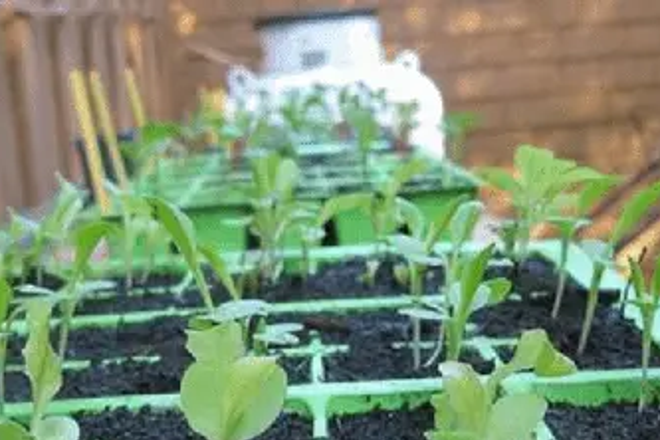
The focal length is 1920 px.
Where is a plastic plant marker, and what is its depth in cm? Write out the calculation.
Position in the image: (90, 137)
Edges: (74, 70), (106, 213)
Size in pixels = sqrt((106 - 74)**2 + (213 - 70)**2) = 147 px
Actual size ~ 9.0 cm
Distance from the camera = focal length * actual size / size in pixels = 1920 * 9.0 / 147 = 117.6 cm
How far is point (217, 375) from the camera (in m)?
0.64
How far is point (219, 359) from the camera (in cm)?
64.9
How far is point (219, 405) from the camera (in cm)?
63.7
